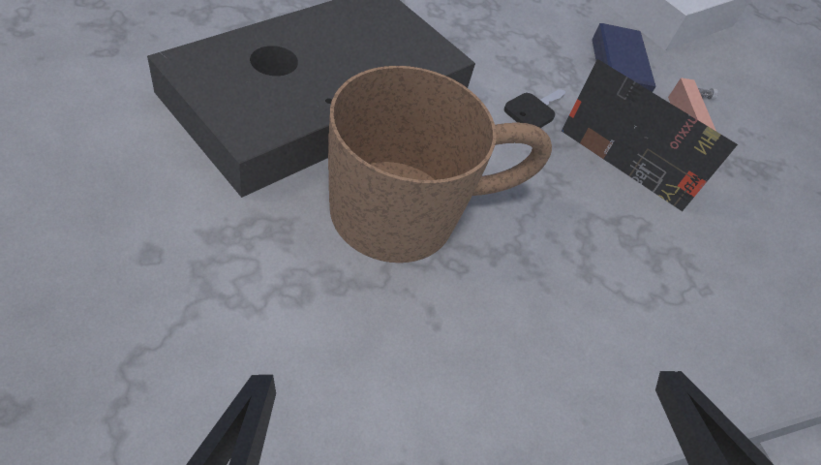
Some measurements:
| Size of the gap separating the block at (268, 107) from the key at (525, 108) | 2.6 cm |
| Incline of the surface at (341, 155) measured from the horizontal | 88 degrees |
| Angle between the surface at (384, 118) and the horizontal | 86 degrees |
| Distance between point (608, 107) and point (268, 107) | 19.3 cm |
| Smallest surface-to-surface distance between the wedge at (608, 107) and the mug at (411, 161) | 6.7 cm |
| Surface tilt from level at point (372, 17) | 0 degrees |
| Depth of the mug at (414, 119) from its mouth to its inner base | 6.1 cm |
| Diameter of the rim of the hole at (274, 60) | 2.6 cm |
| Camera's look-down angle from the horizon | 51 degrees |
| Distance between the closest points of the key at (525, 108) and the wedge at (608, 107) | 0.9 cm |
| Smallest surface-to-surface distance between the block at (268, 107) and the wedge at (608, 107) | 6.5 cm |
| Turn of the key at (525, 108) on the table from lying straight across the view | 42 degrees |
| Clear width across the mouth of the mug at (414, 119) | 7.2 cm |
